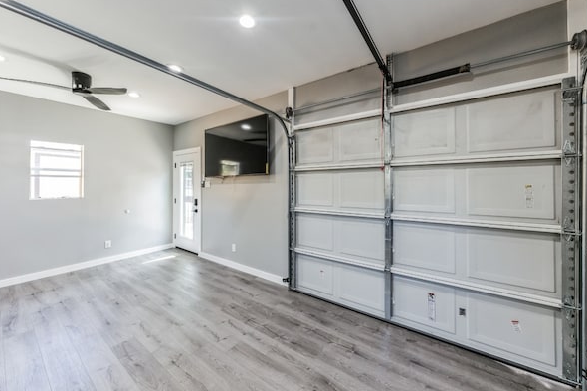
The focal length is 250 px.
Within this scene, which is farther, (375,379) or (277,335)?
(277,335)

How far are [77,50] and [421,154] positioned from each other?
3472 mm

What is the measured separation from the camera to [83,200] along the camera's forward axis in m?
4.21

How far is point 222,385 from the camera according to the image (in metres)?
1.79

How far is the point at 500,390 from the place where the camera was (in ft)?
5.64

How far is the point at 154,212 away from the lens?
5200 mm

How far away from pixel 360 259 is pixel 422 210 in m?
0.84

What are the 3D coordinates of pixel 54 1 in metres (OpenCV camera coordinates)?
(-1.74, -1.41, 1.77)

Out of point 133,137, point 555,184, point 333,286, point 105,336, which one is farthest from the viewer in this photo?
point 133,137

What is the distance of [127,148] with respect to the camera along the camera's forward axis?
15.5ft

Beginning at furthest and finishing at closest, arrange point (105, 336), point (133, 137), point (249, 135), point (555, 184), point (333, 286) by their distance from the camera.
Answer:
point (133, 137) → point (249, 135) → point (333, 286) → point (105, 336) → point (555, 184)

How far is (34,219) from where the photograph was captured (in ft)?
12.3

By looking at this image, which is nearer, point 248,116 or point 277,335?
point 277,335

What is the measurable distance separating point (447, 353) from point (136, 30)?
382 cm

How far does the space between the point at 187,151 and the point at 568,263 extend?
5484 mm

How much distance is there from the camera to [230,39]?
7.34 ft

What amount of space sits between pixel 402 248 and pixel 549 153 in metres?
1.33

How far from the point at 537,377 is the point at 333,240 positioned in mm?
1912

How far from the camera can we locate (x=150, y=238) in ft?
16.9

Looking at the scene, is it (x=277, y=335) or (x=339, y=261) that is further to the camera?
(x=339, y=261)

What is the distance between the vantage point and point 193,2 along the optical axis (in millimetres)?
1784

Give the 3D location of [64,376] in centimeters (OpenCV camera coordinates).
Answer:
(-169, 133, 187)

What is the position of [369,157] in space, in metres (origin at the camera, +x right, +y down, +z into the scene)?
(0.83, -0.41, 2.66)
